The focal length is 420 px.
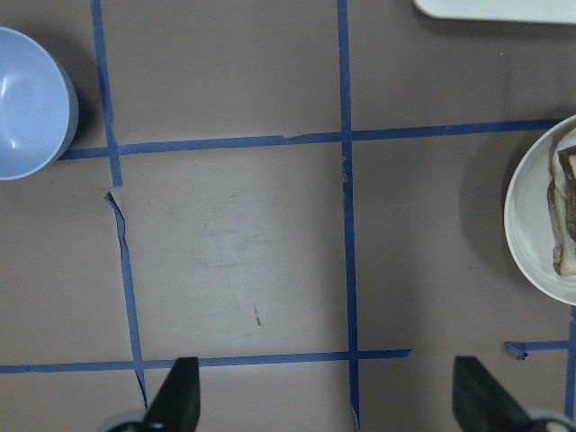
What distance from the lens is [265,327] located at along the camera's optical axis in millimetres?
458

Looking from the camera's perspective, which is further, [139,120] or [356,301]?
[356,301]

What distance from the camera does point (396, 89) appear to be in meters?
0.416

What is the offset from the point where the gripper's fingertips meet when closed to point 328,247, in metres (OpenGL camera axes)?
(0.029, 0.025, -0.283)

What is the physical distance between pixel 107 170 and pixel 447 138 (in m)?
0.351

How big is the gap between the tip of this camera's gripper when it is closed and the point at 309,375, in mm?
329

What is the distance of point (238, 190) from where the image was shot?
1.426 ft

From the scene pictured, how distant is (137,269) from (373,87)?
312 mm

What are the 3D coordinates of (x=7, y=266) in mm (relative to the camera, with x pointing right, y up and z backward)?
(-307, -53, -451)

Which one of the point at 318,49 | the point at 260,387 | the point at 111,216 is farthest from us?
the point at 260,387

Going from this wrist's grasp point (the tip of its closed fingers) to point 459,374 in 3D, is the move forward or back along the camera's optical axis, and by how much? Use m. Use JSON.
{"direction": "back", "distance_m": 0.021}

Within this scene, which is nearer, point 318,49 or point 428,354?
point 318,49

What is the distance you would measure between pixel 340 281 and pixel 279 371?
0.124 metres

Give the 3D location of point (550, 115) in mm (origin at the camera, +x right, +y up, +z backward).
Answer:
(261, 103, -418)

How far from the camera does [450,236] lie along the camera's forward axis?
1.442ft

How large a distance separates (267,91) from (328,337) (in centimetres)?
27.0

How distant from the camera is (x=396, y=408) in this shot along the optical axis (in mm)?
471

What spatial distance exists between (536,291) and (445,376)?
0.135 metres

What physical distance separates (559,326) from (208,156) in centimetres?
42.0

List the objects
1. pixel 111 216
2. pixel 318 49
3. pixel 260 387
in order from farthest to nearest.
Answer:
pixel 260 387 → pixel 111 216 → pixel 318 49

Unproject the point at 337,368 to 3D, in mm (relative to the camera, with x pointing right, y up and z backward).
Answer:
(52, -168, -465)

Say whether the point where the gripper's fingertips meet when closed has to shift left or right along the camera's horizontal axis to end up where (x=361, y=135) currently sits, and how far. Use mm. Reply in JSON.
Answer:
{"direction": "right", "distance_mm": 60}

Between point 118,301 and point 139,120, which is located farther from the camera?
point 118,301

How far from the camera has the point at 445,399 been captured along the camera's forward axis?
1.538 feet

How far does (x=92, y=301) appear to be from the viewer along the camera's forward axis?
1.498 ft

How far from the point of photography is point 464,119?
42.0cm

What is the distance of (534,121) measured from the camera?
0.419m
